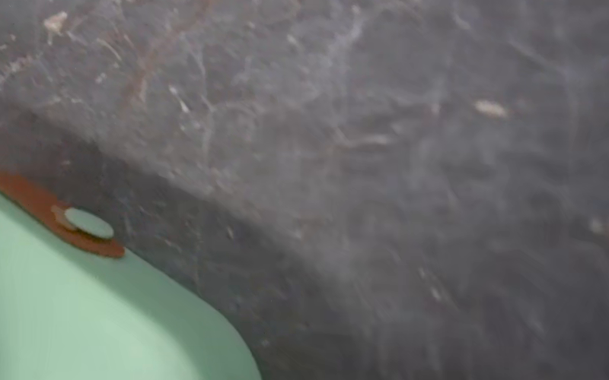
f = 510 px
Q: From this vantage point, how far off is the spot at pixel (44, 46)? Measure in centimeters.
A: 12.8
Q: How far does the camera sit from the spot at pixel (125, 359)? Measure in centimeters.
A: 8.7
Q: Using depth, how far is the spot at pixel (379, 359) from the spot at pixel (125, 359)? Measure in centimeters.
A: 4.9
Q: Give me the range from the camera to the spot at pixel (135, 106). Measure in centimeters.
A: 12.1
